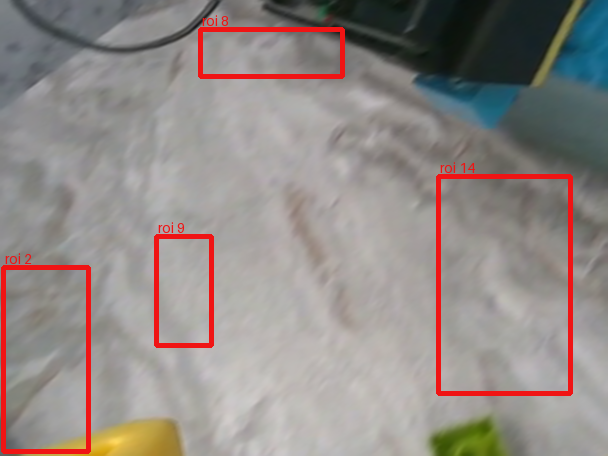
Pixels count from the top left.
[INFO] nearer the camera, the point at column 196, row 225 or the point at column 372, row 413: point at column 372, row 413
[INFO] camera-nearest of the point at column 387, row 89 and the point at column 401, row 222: point at column 401, row 222
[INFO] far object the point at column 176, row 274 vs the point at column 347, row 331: point at column 176, row 274
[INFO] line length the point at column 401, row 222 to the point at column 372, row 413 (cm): 12.0
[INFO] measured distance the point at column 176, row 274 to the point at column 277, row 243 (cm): 6.8
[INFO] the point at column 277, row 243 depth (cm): 42.0
